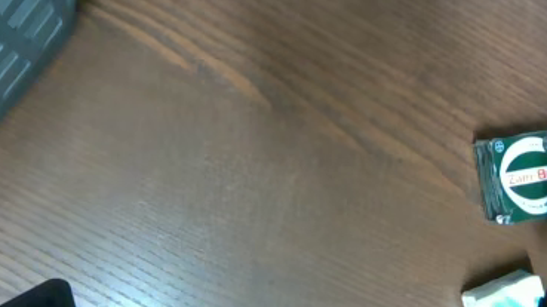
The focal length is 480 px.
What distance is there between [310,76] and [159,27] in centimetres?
11.5

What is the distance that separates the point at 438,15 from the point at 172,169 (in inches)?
9.20

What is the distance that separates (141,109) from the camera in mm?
343

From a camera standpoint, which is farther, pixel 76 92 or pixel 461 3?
pixel 461 3

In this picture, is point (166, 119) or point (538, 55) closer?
point (166, 119)

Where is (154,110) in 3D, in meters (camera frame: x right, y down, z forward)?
(-0.083, -0.030, 0.343)

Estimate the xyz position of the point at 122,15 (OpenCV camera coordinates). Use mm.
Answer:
(-107, -99, 347)

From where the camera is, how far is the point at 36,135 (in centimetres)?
33.5

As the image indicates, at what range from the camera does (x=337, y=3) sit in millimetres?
361

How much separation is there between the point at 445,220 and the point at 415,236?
0.086 feet

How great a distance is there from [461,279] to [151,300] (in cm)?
22.3

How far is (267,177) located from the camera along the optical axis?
34.6 cm

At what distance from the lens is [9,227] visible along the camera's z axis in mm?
329

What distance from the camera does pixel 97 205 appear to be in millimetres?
335

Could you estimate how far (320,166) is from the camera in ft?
1.149

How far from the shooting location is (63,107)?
0.338 m

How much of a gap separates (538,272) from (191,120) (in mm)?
285

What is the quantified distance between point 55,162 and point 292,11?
0.651 feet

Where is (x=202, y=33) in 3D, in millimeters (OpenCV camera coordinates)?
(-51, -87, 351)

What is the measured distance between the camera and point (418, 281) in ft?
1.147
